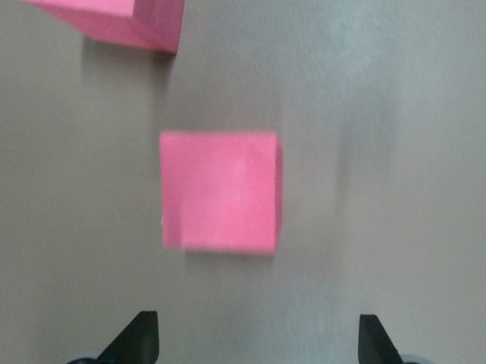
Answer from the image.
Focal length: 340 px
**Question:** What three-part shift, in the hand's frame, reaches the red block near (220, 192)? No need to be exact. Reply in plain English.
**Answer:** To bring the fingertips to the red block near (220, 192), the gripper must move 2 cm to the left, 7 cm up and 1 cm forward.

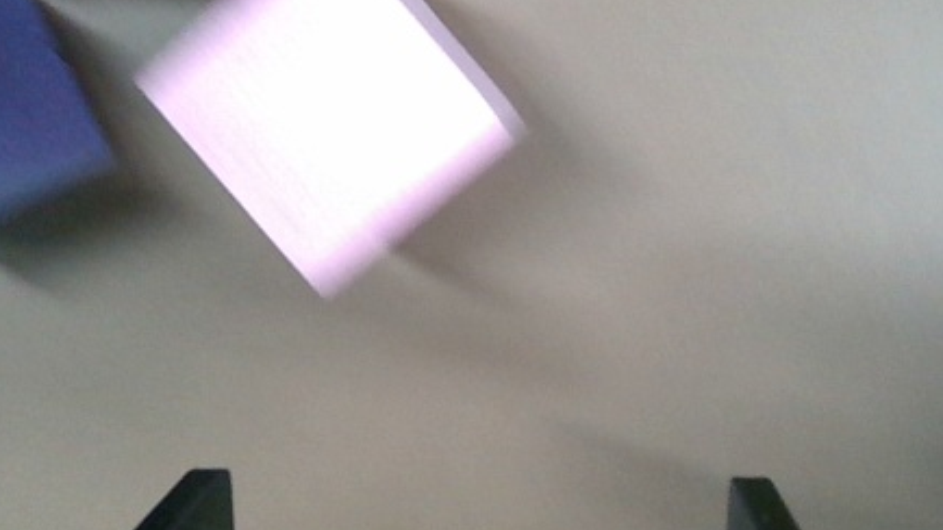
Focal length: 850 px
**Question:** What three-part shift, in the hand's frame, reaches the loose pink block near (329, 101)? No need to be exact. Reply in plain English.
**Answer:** To bring the fingertips to the loose pink block near (329, 101), the gripper must move 4 cm to the left, 8 cm up and 3 cm forward.

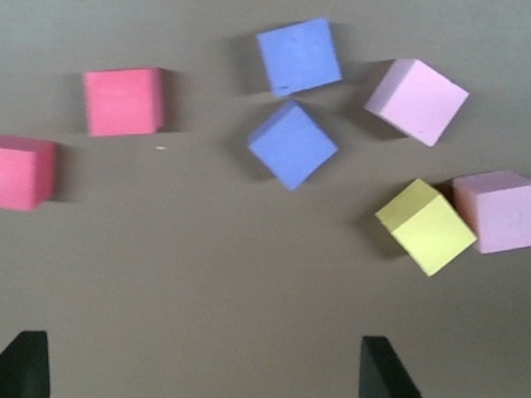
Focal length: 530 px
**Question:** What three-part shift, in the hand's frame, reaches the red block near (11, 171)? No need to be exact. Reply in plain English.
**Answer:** To bring the fingertips to the red block near (11, 171), the gripper must move 21 cm to the left, 2 cm up and 34 cm forward.

